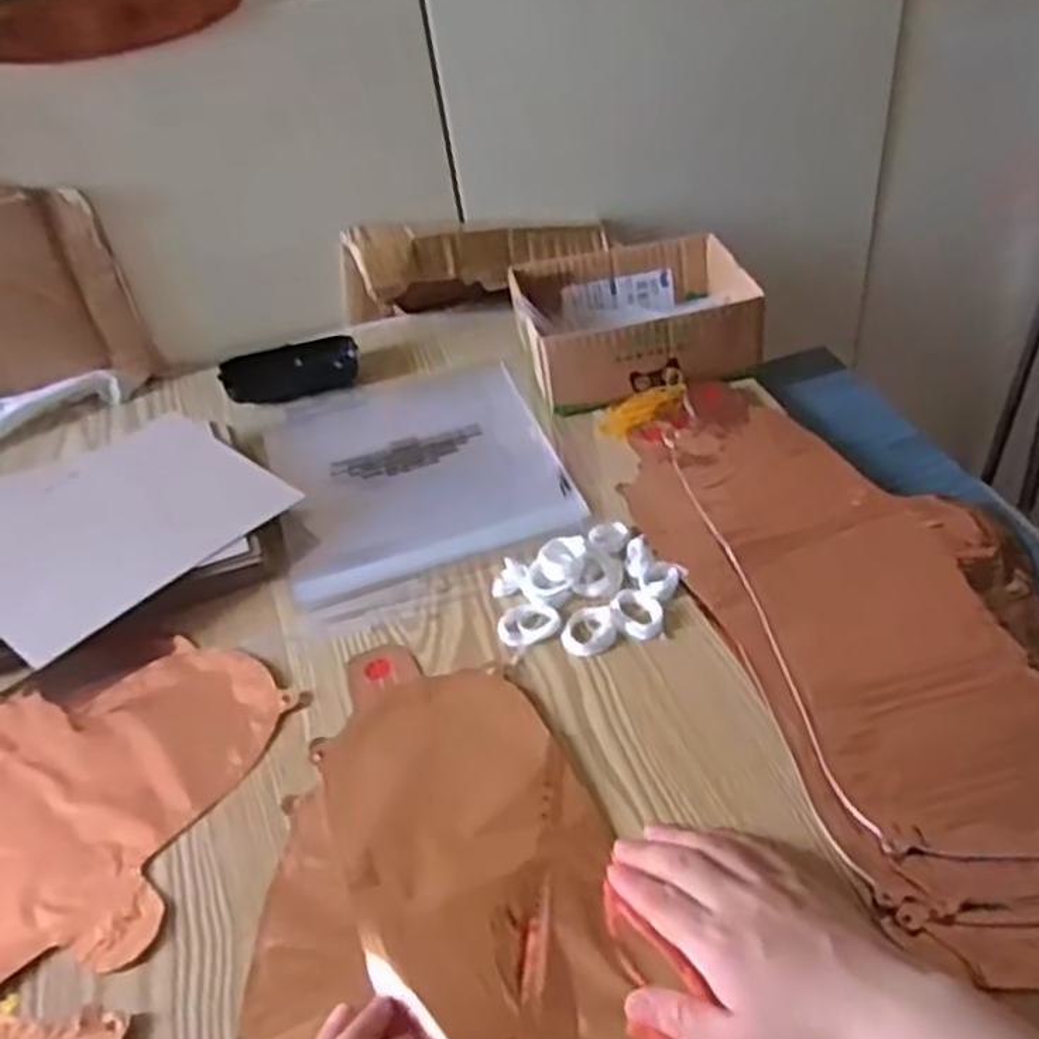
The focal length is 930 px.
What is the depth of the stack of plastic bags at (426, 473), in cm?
70.4
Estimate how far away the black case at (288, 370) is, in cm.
77.9
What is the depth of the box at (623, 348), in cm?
76.1
